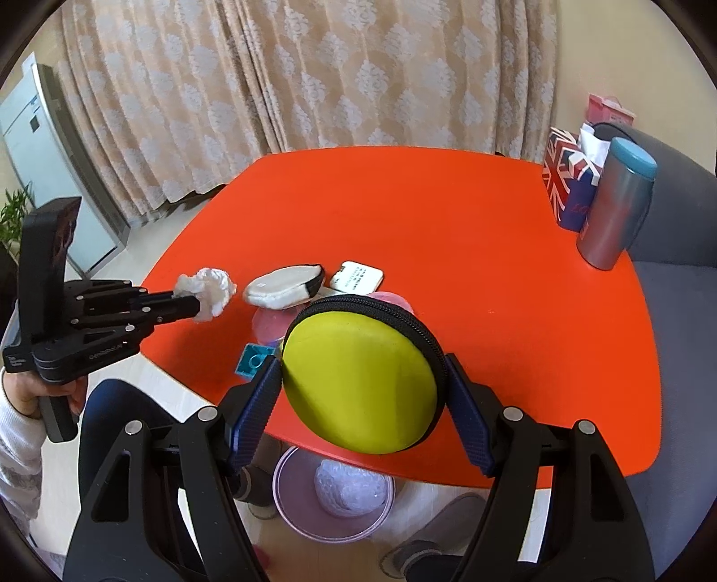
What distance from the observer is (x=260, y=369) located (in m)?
0.100

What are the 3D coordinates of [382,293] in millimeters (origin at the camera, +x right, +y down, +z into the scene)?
(22, 3, 251)

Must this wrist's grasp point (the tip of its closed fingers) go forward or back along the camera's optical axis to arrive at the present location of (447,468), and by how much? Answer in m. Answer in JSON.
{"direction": "forward", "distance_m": 0.037}

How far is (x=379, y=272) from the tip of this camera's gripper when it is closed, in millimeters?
170

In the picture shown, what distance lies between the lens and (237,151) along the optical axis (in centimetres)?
116.8

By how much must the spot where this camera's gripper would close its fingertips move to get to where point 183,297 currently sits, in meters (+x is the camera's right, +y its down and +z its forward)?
(-0.141, -0.031, 0.060)

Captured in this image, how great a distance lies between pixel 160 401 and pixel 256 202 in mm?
817

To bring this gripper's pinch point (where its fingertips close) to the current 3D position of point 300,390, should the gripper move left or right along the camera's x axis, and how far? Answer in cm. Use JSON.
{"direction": "left", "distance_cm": 2.6}

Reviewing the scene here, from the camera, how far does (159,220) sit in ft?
5.242

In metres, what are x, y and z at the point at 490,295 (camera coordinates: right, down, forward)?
(0.133, 0.006, 0.255)

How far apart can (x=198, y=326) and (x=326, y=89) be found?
109.4 cm

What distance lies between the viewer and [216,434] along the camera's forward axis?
67 millimetres

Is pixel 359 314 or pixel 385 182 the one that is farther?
pixel 385 182

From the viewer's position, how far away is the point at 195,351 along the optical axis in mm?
267

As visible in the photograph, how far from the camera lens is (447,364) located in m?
0.103

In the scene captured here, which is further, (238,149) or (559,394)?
(238,149)

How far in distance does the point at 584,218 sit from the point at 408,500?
2.117ft

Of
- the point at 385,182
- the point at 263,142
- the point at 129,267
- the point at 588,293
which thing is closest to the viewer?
the point at 588,293

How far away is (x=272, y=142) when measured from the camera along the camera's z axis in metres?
1.096

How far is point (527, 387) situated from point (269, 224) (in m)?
0.384

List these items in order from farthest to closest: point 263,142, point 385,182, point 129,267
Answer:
point 129,267
point 263,142
point 385,182

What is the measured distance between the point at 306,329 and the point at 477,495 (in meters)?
0.642

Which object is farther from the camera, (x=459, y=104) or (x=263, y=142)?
(x=263, y=142)

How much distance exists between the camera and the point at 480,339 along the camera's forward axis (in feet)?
0.751

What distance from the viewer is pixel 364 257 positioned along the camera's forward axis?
0.314 m

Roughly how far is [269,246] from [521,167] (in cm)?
45.2

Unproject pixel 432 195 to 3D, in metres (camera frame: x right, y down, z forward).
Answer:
(0.108, -0.138, 0.374)
